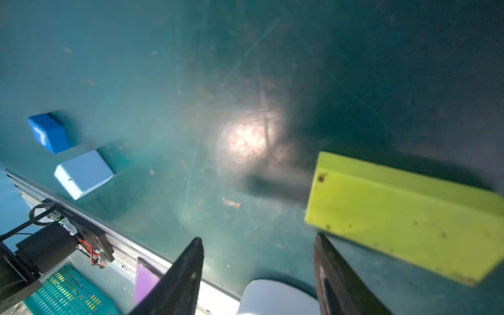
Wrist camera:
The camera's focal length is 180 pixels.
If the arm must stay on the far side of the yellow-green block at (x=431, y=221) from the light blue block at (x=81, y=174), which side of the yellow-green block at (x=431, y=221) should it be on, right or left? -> right
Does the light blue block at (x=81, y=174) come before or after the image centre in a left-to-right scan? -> before
